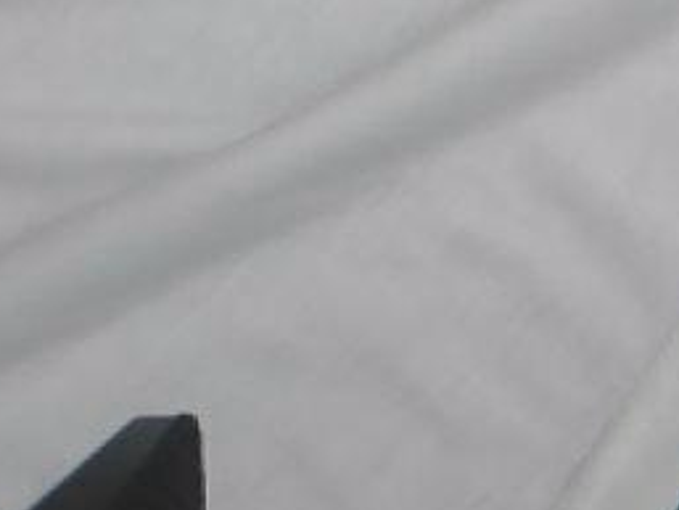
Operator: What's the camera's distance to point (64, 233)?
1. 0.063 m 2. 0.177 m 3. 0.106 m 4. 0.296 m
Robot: 4
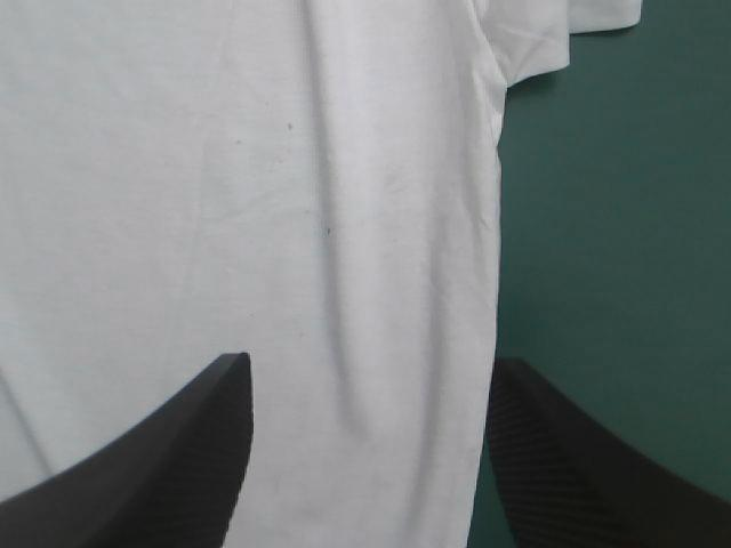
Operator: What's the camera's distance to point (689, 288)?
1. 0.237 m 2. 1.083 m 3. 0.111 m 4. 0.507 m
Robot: 1
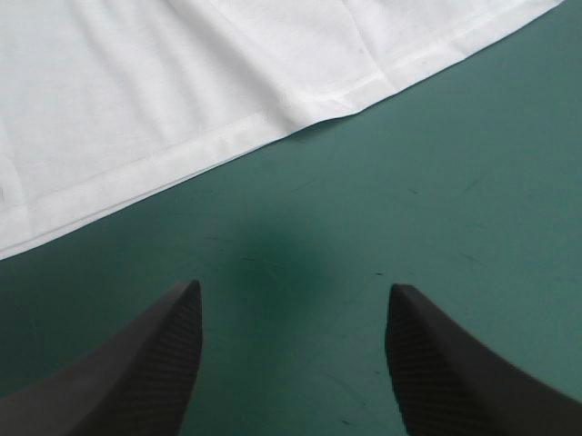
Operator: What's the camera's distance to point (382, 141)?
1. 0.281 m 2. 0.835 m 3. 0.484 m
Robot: 1
